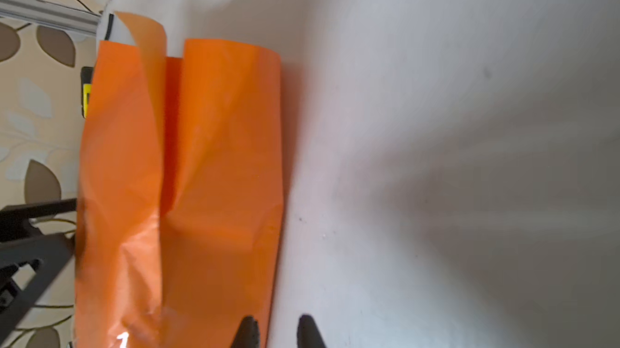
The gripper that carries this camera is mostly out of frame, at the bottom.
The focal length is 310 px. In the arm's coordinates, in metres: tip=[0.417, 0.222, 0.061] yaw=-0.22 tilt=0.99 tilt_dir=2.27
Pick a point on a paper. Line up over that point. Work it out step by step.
Paper: pixel (198, 197)
Where the gripper would land: (367, 298)
Offset right in the picture: about -0.042 m
Offset up in the picture: about 0.038 m
Picture right, in the arm's axes = (cos(yaw), sin(yaw)) = (cos(-0.22), sin(-0.22)) = (0.976, -0.218)
Picture up, in the arm's axes = (-sin(yaw), cos(yaw)) = (0.218, 0.976)
Move = offset right * picture right + offset up * picture up = -0.042 * (0.976, -0.218) + 0.038 * (0.218, 0.976) = (-0.033, 0.046) m
Goal = tip + move = (0.417, 0.222) + (-0.033, 0.046) = (0.384, 0.268) m
Distance to move = sqrt((-0.033)^2 + 0.046^2) = 0.057 m
Lined up before the move (within 0.02 m)? 0.057 >= 0.02, so no
